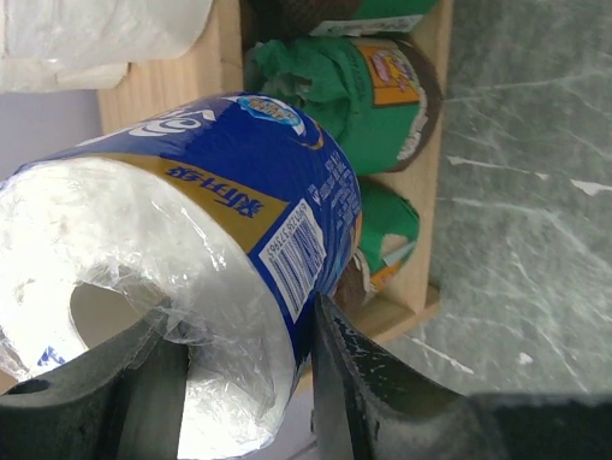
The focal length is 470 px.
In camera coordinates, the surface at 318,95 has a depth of 319 millimetres.
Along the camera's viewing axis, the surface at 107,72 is 334 millimetres out.
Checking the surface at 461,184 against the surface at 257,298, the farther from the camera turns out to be the surface at 461,184.
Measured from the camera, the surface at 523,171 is 436 millimetres away.
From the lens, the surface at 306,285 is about 129 millimetres away.
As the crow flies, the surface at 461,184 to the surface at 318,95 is 225 millimetres.
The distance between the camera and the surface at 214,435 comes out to 135 millimetres.
